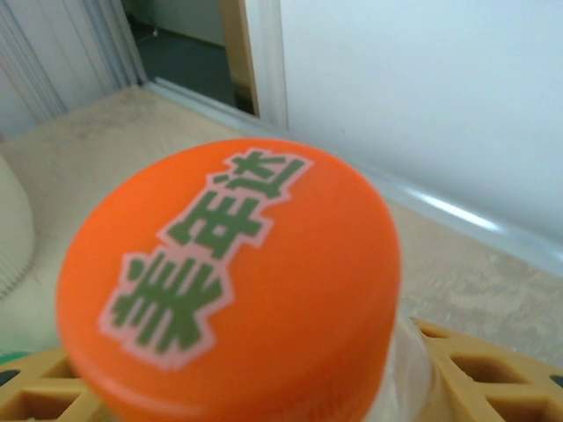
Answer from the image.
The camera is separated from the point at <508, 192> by 35.1 centimetres.
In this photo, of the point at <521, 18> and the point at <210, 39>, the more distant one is the point at <210, 39>.
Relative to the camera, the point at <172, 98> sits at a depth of 55.1 centimetres.
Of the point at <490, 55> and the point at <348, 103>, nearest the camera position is the point at <490, 55>.
